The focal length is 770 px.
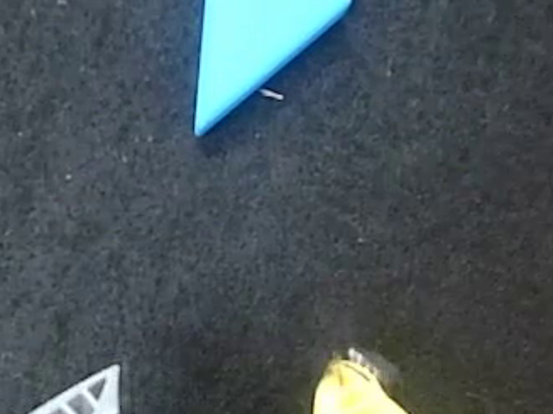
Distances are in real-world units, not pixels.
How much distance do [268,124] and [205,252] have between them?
26mm

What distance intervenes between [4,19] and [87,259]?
4.7cm

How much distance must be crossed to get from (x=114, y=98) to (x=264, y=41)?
0.094 feet

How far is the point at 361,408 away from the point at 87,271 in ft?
0.182

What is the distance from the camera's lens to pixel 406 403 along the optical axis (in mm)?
142

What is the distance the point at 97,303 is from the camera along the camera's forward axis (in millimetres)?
137

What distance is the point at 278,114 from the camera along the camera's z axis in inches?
5.65

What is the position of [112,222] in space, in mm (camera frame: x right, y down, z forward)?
(-30, 3, 139)

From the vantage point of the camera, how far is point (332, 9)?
0.458 ft

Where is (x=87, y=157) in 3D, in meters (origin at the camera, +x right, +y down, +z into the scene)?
(-0.035, -0.009, 0.139)

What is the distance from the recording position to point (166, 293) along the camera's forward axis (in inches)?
5.46

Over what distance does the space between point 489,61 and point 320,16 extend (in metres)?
0.032

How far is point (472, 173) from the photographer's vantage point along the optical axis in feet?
0.480

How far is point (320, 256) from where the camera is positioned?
0.467ft

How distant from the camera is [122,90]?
14.1 cm

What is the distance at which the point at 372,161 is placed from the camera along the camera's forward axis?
145mm

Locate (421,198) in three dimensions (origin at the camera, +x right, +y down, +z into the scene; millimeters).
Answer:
(26, -1, 145)

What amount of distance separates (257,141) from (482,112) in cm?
4.0
